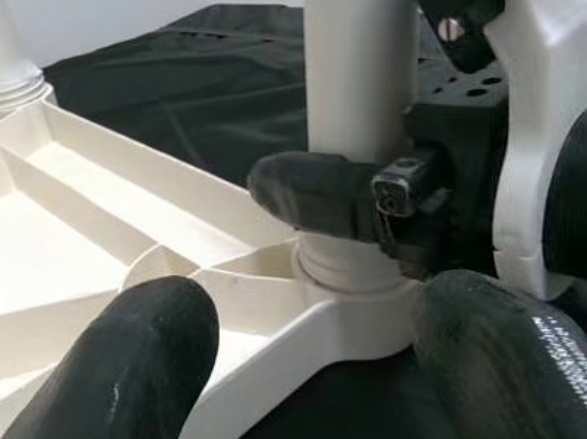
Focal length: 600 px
<question>Report the point-to-point distance between the corner socket near [352, 315] and the point at [264, 417].</question>
<answer>4.8 cm.</answer>
<question>In this image, which is closer: the point at [494, 138] or the corner socket near [352, 315]?</question>
<answer>The point at [494, 138].</answer>
<question>For this image, determine the depth of the leg near [357, 50].</question>
<answer>17.6 cm.</answer>
